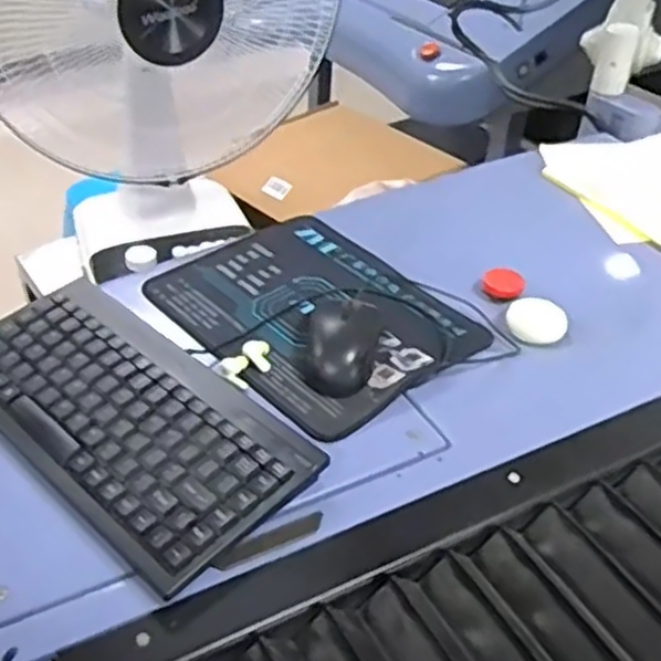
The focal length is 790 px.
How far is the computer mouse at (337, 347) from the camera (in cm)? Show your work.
Edge pixels: (341, 299), (341, 398)
Actual size ≈ 8.1 cm
Size in pixels = 398 - 299 = 99 px
Depth = focal length * actual size / size in pixels = 790 * 8.1 / 99 = 64.6 cm
